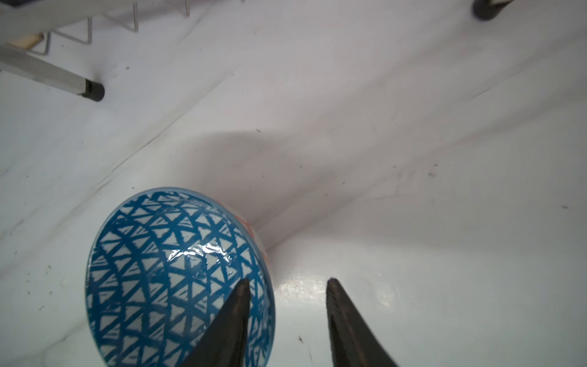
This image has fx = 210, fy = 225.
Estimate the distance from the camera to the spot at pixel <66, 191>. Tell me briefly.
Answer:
19.4 centimeters.
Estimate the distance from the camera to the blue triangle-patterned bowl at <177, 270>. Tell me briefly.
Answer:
15.5 centimeters.
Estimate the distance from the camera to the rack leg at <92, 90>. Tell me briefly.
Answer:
17.5 centimeters.
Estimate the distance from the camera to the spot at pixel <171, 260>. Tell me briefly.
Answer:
15.3 centimeters.
